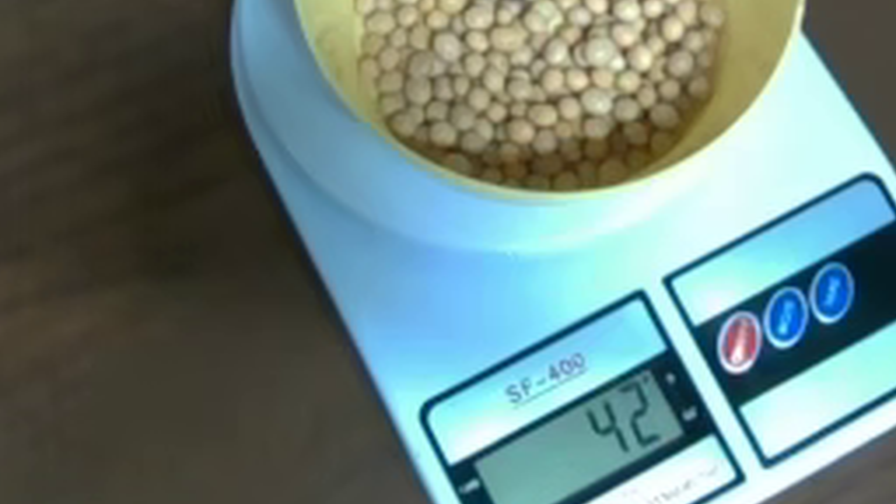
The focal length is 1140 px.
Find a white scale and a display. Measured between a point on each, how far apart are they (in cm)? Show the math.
White scale: pixel (642, 351), depth ≈ 29.6 cm
Display: pixel (617, 425), depth ≈ 29.4 cm
Difference across the image ≈ 2.0 cm
Depth difference = 29.6 − 29.4 = 0.2 cm
Distance = √(difference across the image² + depth difference²) = √(2.0² + 0.2²) = 2.0 cm
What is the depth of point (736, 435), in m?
0.294
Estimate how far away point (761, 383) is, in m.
0.297
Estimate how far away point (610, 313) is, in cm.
29.8
